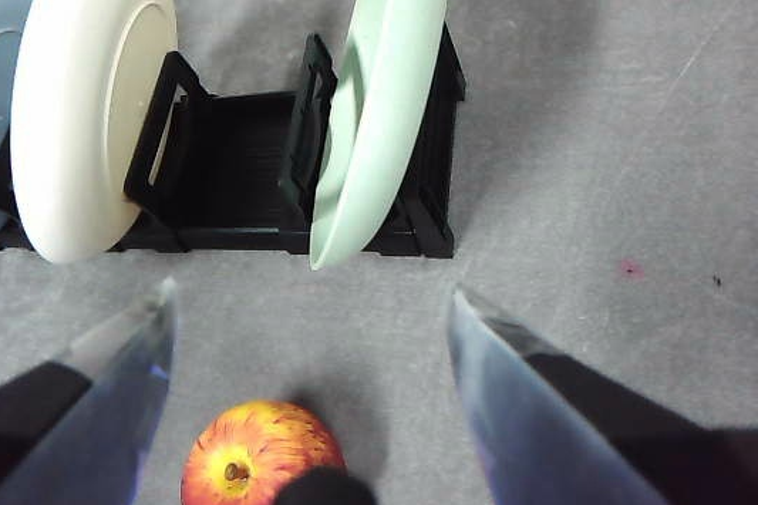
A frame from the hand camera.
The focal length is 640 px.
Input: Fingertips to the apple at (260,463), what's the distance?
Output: Around 176 millimeters.
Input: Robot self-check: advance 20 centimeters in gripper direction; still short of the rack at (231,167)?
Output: Yep.
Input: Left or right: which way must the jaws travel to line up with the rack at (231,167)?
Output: Left.
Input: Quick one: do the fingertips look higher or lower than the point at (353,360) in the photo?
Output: Higher.
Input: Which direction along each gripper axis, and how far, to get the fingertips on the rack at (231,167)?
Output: 57 millimeters left, then 82 millimeters down, then 305 millimeters forward.
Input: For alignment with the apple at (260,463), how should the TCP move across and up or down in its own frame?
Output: 23 millimeters left, then 143 millimeters down.
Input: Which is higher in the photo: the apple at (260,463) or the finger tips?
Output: The finger tips.
